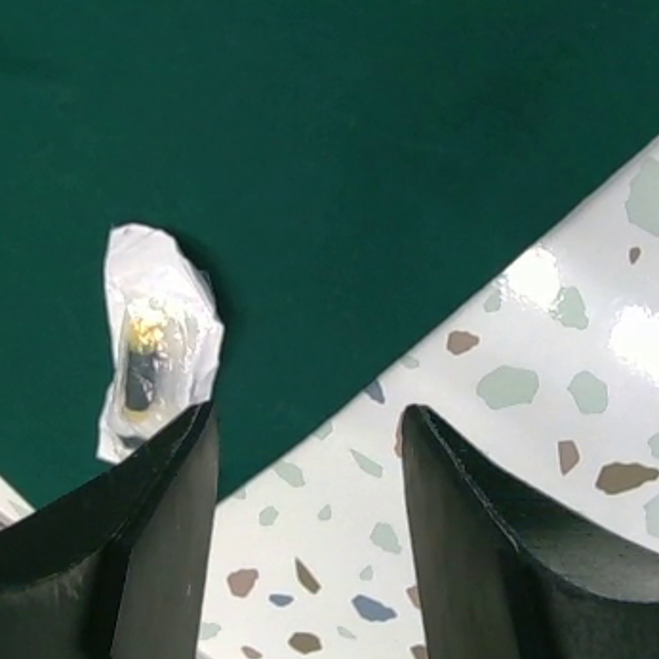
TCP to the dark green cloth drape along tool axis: 5 inches
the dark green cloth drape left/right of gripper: right
